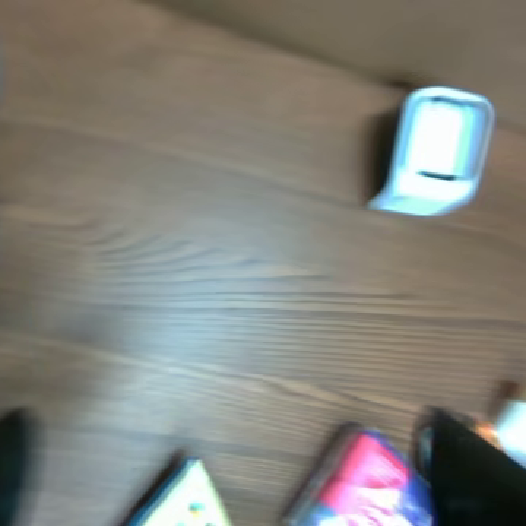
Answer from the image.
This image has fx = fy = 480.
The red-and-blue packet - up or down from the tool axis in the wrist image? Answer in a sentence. Judging by the wrist camera, the tool tip reaches alignment with the red-and-blue packet by moving down.
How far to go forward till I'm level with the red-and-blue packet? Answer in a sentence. The approach-axis offset between the TCP and the red-and-blue packet is 9.3in.
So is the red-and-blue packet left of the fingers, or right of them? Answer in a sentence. Horizontally, the red-and-blue packet is offset from the gripper to the right.
